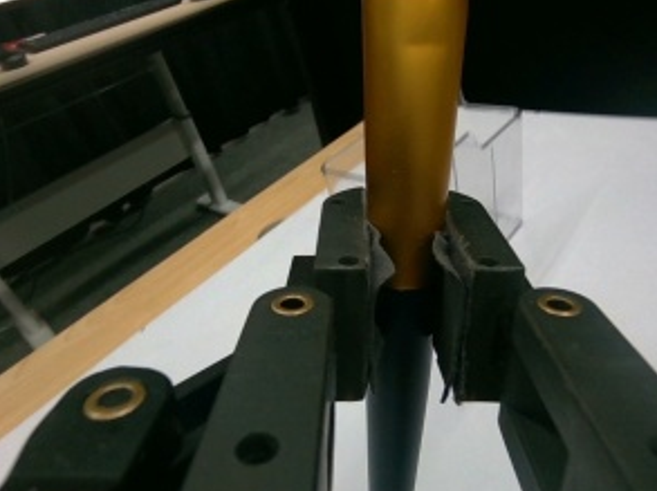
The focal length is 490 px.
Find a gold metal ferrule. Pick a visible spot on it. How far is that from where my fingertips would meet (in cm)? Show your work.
Where the fingertips would meet: at (409, 260), depth ≈ 11.2 cm
Gold metal ferrule: at (413, 21), depth ≈ 7.8 cm
Forward = object depth − fingertip depth = 7.8 − 11.2 = -3.4 cm
Right of the fingertips ≈ -0.2 cm
Down from the fingertips ≈ -3.9 cm
Total distance = √(forward² + right² + down²) = √((-3.4)² + (-0.2)² + (-3.9)²) = 5.2 cm
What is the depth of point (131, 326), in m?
0.38
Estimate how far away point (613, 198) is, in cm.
36.3
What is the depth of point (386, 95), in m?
0.09
